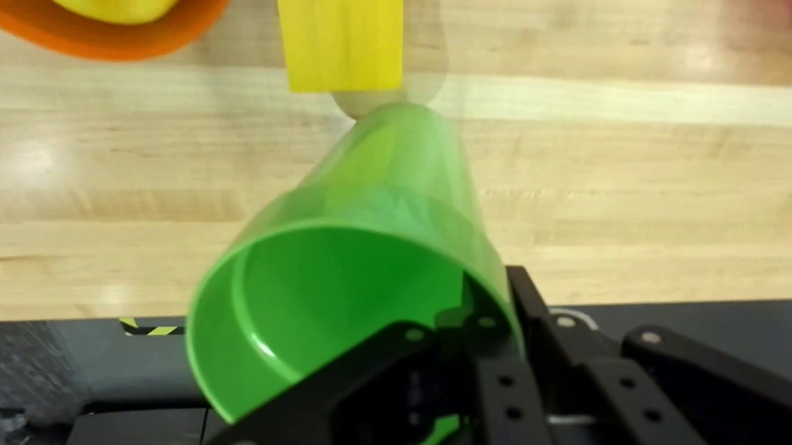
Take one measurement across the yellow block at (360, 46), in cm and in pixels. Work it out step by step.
Actual size ≈ 5.0 cm
Edges: (283, 46), (403, 46)
Apparent size = 403 − 283 = 120 px
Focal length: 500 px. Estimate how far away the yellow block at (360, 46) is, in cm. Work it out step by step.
Distance from the camera = focal length × actual size ÷ apparent size = 500 × 5.0 ÷ 120 = 20.8 cm
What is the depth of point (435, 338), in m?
0.119
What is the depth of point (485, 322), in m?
0.126
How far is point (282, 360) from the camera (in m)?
0.190
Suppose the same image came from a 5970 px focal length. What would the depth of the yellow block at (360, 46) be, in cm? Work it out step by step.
Distance from the camera = focal length × actual size ÷ apparent size = 5970 × 5.0 ÷ 120 = 248.8 cm
